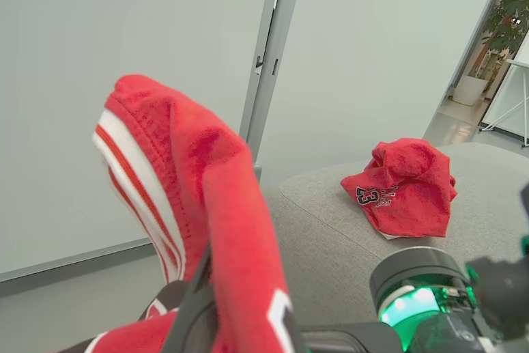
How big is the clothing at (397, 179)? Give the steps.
Real span ≈ 12.9 cm
Opposite edges: (397, 140), (399, 235)
Span in the image = √((399 - 397)² + (235 - 140)²) = 95 px
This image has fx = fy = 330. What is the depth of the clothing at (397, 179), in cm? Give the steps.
Distance from the camera = focal length · real span / span in the image = 330 · 12.9 / 95 = 44.8 cm
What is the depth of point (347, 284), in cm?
46.1
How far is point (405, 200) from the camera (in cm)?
44.9
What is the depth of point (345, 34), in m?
0.818
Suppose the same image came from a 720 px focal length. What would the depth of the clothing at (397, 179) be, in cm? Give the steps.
Distance from the camera = focal length · real span / span in the image = 720 · 12.9 / 95 = 97.8 cm
